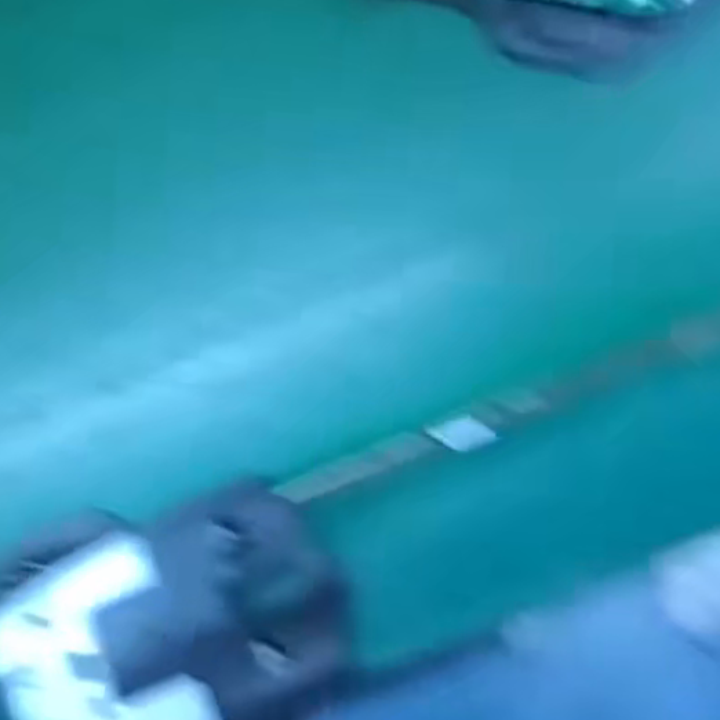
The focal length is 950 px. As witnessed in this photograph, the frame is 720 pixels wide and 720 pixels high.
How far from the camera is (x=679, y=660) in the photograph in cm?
39.0

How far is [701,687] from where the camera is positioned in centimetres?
38.8

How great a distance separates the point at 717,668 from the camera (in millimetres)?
387

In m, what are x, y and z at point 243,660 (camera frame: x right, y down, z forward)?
(-0.032, 0.078, 0.254)

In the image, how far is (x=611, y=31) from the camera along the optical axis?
0.293m

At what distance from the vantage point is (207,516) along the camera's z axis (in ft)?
0.852

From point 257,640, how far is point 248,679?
0.010 m

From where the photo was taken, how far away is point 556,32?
29.6 centimetres

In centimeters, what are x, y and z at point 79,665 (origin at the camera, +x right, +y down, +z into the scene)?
(-7.4, 7.9, 24.5)

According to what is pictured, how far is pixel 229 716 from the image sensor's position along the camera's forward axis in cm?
24.8

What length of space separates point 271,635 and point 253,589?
0.042ft

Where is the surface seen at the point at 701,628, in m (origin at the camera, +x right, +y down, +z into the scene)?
(0.127, 0.100, 0.389)

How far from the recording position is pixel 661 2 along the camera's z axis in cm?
28.8

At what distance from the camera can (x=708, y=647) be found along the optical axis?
0.388m
